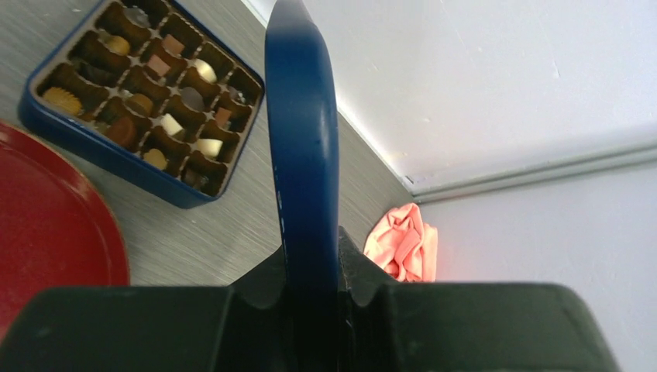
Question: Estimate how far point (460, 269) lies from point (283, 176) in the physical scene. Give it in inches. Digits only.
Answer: 25.7

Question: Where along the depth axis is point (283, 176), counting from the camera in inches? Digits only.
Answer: 2.5

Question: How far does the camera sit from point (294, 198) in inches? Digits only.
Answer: 2.6

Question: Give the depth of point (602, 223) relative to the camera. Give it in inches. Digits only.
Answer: 20.7

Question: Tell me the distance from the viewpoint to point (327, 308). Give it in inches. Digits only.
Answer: 3.1

